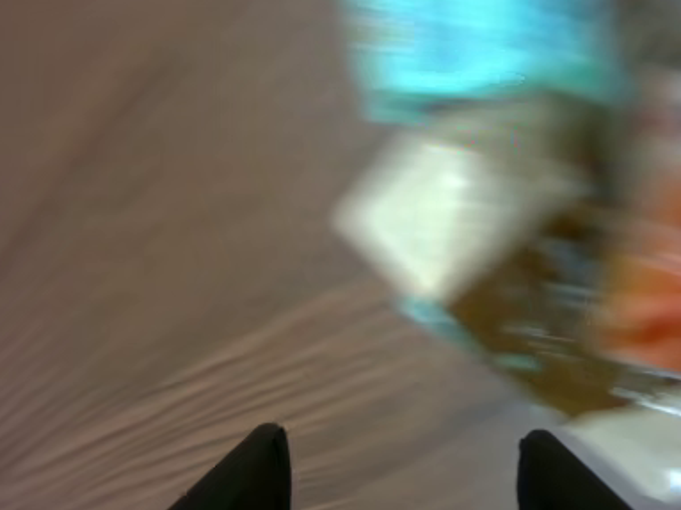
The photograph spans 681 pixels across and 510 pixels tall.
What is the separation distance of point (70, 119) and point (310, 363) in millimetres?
143

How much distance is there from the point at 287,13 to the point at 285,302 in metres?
0.114

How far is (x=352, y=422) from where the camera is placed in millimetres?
257

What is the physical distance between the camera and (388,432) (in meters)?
0.253

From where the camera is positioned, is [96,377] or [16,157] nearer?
[16,157]

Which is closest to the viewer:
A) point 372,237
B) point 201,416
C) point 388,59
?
point 388,59

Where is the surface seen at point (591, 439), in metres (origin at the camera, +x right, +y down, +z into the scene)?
(0.099, 0.073, 0.217)

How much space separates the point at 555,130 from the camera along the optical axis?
181 millimetres

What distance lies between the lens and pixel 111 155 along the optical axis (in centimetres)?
25.1

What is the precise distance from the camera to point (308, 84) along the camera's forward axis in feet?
0.699

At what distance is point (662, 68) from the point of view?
0.545 feet

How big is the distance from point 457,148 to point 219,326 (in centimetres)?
13.4

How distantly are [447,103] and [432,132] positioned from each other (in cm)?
1.1

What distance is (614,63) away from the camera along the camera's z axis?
173 mm

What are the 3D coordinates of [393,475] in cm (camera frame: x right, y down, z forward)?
(2.5, 9.9, 26.0)

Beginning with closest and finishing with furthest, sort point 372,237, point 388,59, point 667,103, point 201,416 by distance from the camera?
point 667,103 < point 388,59 < point 372,237 < point 201,416

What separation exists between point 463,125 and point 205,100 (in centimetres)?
10.1

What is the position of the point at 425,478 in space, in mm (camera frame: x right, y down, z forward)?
(38, 99, 254)

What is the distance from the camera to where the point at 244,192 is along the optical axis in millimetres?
236

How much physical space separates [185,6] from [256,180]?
6.8 centimetres

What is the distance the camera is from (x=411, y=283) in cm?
22.1

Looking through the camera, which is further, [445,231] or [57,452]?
[57,452]
